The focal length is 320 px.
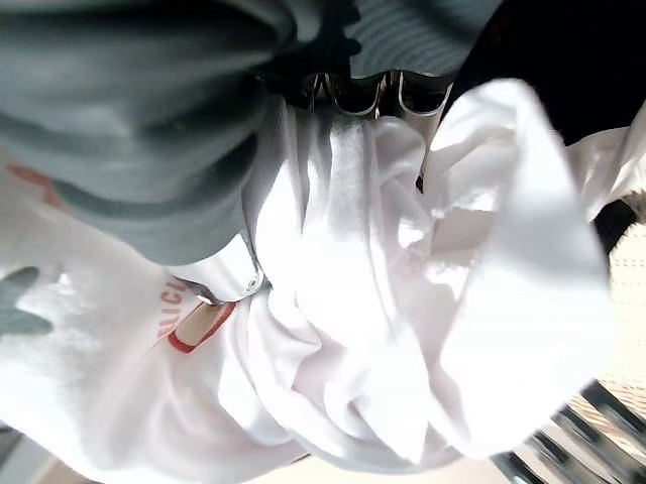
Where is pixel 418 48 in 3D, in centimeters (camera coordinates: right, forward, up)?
(2.7, 7.9, 5.1)

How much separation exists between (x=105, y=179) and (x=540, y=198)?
9.8 cm

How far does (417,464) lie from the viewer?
8.4cm

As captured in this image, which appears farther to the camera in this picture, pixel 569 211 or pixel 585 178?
pixel 585 178

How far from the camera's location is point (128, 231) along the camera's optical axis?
72 mm

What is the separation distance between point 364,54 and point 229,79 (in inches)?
1.54

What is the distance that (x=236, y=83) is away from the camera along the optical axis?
0.196ft

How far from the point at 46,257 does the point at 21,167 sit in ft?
0.075

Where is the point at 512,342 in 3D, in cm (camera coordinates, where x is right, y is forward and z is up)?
(5.0, 7.9, -2.1)

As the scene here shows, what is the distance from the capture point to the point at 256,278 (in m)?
0.088

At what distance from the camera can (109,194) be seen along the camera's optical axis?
65mm

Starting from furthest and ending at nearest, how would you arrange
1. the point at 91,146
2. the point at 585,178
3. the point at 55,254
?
the point at 585,178 > the point at 55,254 > the point at 91,146

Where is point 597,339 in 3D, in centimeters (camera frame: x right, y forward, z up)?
(6.8, 7.5, -1.9)

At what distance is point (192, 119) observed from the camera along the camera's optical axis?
56 mm

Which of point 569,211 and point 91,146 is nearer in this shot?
point 91,146

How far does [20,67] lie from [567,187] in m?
0.109

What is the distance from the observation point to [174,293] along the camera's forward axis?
91 millimetres

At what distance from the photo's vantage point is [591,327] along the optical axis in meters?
0.075

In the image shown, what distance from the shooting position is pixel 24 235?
0.233 ft

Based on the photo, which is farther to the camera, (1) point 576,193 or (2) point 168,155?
(1) point 576,193

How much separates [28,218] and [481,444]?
11.9 cm

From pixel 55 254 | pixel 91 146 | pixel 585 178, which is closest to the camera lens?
pixel 91 146
